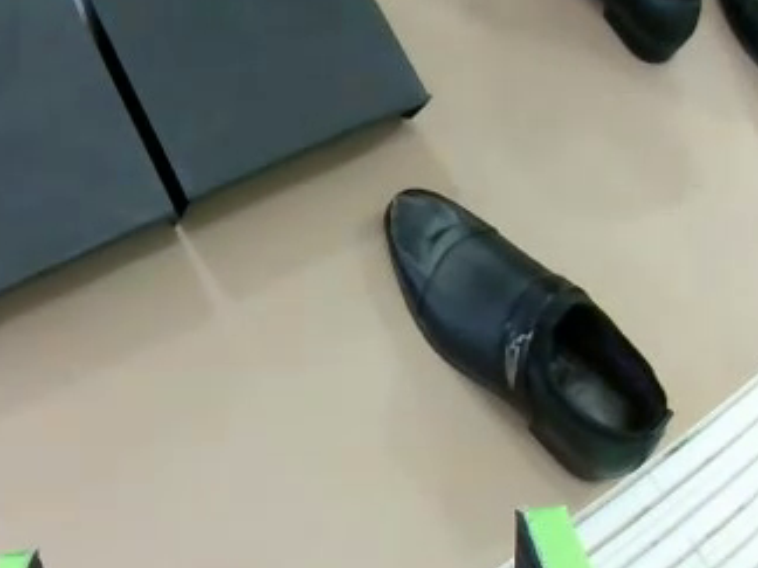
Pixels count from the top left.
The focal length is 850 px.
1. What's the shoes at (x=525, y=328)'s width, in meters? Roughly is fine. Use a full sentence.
A gripper closing on the shoes at (x=525, y=328) needs an opening of about 0.10 m.
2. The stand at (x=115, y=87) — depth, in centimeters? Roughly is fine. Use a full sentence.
Measured from the camera, the stand at (x=115, y=87) is 64 cm away.
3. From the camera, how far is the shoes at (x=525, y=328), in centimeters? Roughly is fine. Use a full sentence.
The shoes at (x=525, y=328) has a depth from the camera of 56 cm.
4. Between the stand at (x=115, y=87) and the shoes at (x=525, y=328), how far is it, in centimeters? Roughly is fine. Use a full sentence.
A straight line from the shoes at (x=525, y=328) to the stand at (x=115, y=87) would be 35 cm long.
